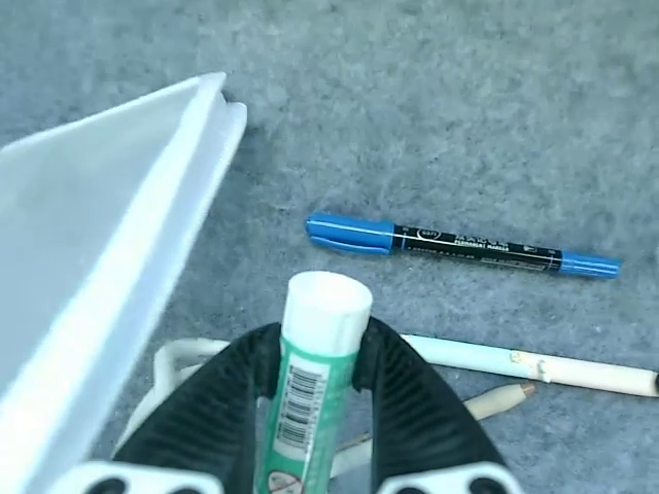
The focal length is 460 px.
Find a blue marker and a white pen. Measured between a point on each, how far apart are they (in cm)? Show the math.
Blue marker: at (463, 245), depth ~ 20.4 cm
White pen: at (515, 363), depth ~ 21.3 cm
Offset across the image ~ 6.0 cm
Depth offset = 21.3 - 20.4 = 0.9 cm
Distance = sqrt(offset across the image**2 + depth offset**2) = sqrt(6.0**2 + 0.9**2) = 6.1 cm
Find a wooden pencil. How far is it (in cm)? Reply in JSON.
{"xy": [494, 400], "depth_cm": 22.1}
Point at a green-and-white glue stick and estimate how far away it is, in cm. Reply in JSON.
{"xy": [309, 402], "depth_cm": 11.9}
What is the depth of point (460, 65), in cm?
19.5
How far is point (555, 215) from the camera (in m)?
0.205
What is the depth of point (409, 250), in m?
0.217
